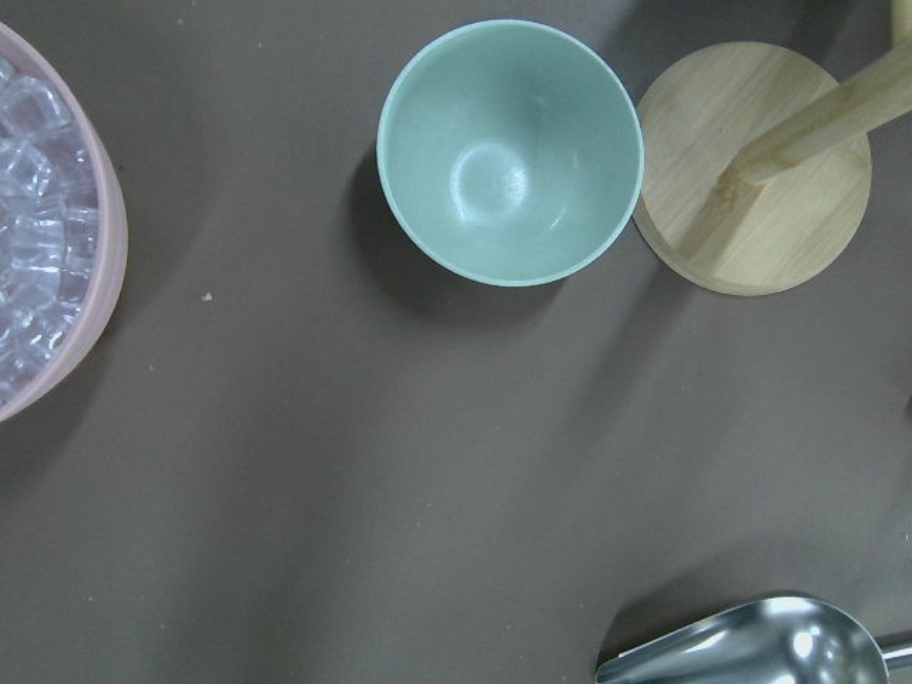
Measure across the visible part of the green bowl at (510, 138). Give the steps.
Physical size ≈ 13.2 cm
Opposite edges: (378, 153), (641, 153)
Size in the image = 641 − 378 = 263 px
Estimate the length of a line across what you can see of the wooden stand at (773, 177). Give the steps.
Physical size ≈ 14.6 cm
Opposite edges: (773, 46), (773, 291)
Size in the image = 291 − 46 = 245 px
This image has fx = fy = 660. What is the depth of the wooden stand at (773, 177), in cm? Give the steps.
Depth = focal length × physical size / size in the image = 660 × 14.6 / 245 = 39.3 cm
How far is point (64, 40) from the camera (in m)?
0.364
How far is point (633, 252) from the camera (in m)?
0.388
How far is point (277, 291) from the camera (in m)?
0.369
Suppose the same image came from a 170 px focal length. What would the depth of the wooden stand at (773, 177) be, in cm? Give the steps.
Depth = focal length × physical size / size in the image = 170 × 14.6 / 245 = 10.1 cm
